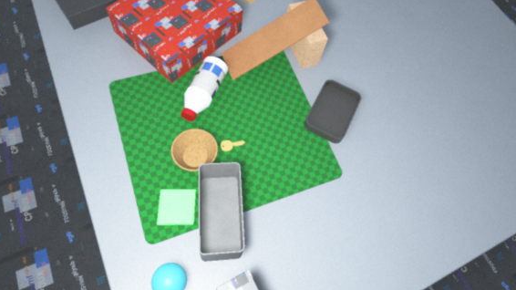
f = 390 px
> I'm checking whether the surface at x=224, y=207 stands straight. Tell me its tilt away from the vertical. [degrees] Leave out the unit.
90
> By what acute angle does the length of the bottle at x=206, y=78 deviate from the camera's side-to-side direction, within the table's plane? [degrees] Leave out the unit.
69
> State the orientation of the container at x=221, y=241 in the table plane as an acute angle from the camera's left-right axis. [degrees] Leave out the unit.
86
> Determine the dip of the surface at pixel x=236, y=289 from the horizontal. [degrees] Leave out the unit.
0
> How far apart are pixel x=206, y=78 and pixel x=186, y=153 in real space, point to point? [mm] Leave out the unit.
156
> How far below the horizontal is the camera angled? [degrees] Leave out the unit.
66
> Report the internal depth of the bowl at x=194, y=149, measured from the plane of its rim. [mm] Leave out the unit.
31
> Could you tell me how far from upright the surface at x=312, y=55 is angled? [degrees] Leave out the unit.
0
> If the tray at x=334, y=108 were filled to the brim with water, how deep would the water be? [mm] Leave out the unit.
18
